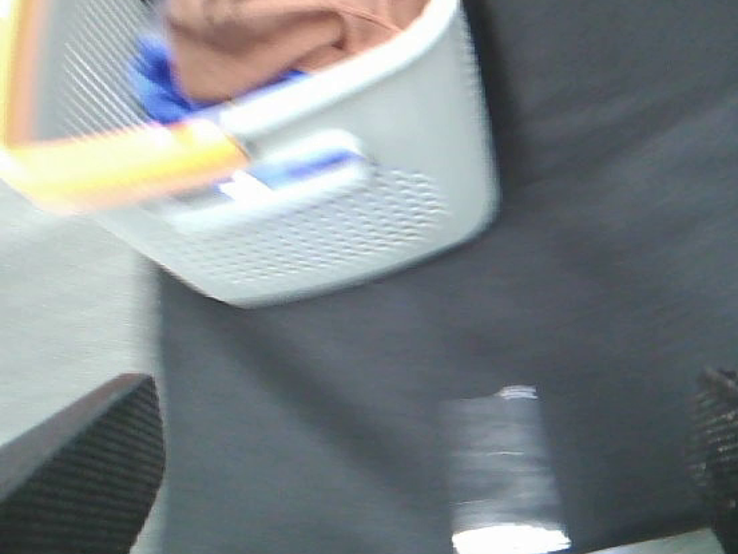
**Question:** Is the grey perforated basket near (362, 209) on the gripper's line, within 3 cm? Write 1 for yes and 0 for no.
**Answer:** 0

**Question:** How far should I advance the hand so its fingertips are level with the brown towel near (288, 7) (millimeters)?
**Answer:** Approx. 365 mm.

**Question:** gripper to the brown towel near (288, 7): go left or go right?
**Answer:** Left!

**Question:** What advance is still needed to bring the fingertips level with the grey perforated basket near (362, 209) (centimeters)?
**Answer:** Approx. 26.1 cm.

